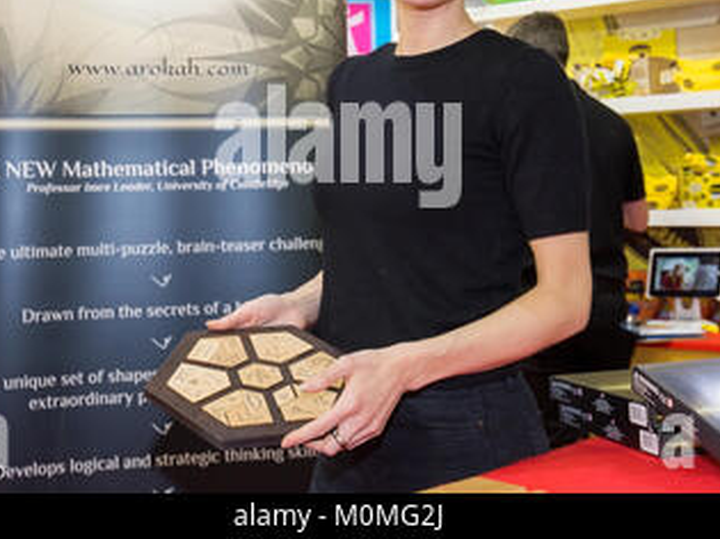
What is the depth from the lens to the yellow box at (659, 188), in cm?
365.4
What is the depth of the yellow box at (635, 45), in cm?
398.2
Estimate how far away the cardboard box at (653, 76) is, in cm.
367.0
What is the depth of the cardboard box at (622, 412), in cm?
135.9
